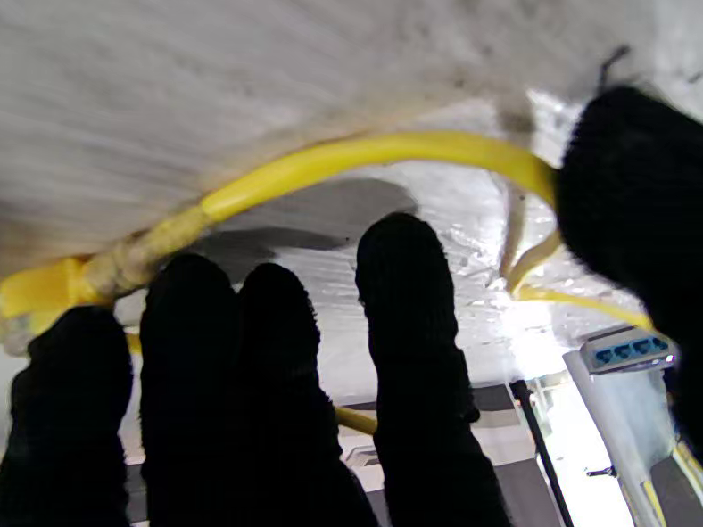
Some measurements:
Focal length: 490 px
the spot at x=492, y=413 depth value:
91.7 cm.
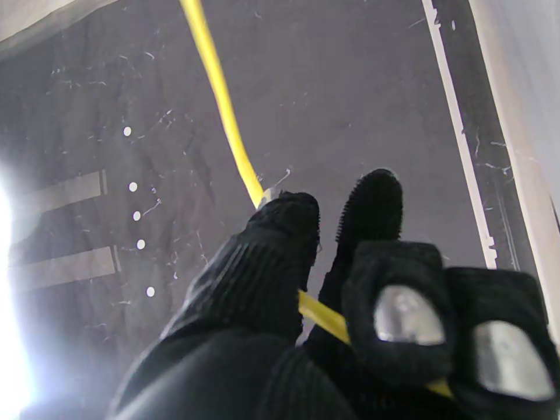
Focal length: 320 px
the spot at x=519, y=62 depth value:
32.1 cm.
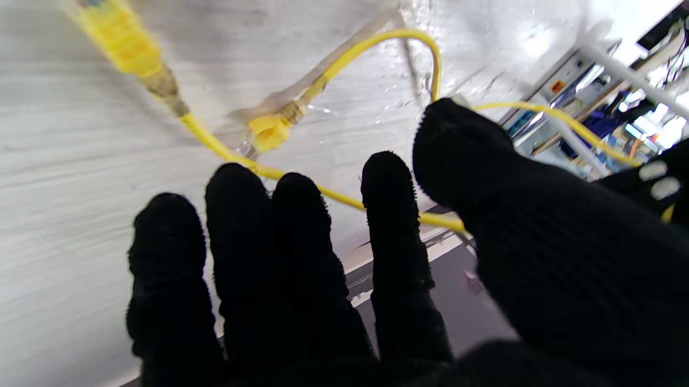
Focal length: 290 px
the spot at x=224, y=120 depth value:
13.3 cm.
